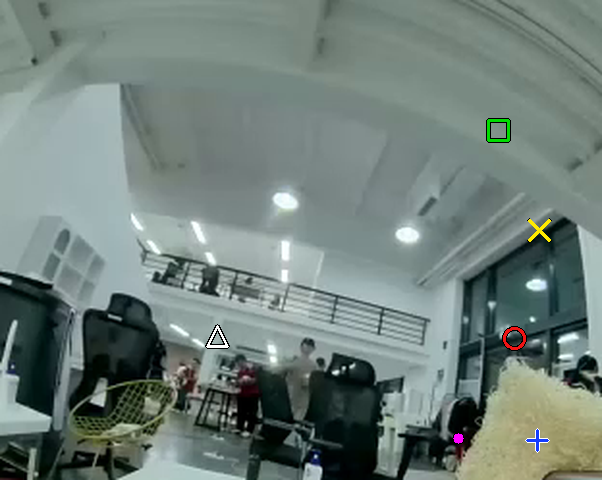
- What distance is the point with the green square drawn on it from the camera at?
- about 1.55 meters
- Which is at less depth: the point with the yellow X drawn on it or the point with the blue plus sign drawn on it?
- the point with the blue plus sign drawn on it
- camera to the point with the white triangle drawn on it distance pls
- about 6.00 meters
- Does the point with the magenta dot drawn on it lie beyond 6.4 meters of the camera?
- no
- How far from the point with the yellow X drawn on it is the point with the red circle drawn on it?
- about 2.02 meters
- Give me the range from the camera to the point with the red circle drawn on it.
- about 4.01 meters
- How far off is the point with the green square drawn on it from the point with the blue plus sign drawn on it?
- about 1.94 meters
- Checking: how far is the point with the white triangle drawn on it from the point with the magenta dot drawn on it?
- about 5.26 meters
